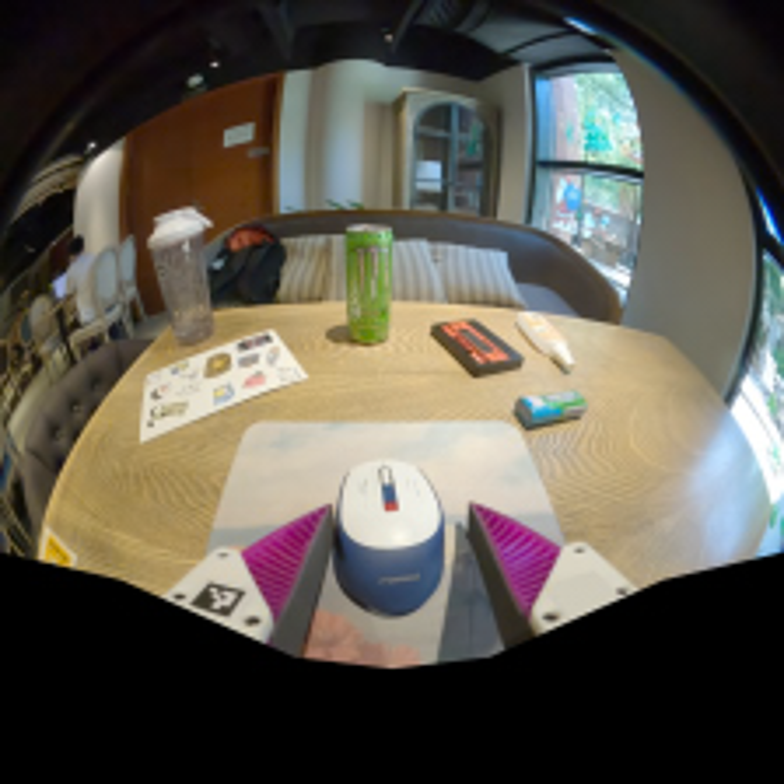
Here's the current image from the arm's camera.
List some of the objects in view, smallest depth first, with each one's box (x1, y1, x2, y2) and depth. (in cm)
- white and blue computer mouse: [332, 458, 444, 616]; 16.6 cm
- mouse pad: [206, 420, 564, 668]; 23.6 cm
- clear plastic tumbler: [147, 206, 214, 346]; 30.6 cm
- green beverage can: [346, 224, 392, 343]; 33.5 cm
- white sticker sheet: [140, 329, 308, 441]; 33.9 cm
- black and red box: [430, 318, 522, 378]; 39.5 cm
- white plastic bottle: [518, 312, 574, 371]; 44.1 cm
- black backpack: [210, 231, 287, 304]; 105.2 cm
- striped cushion: [326, 234, 448, 301]; 110.3 cm
- striped cushion: [430, 242, 525, 308]; 113.7 cm
- striped cushion: [276, 234, 329, 304]; 115.8 cm
- glass door cabinet: [396, 91, 497, 217]; 198.5 cm

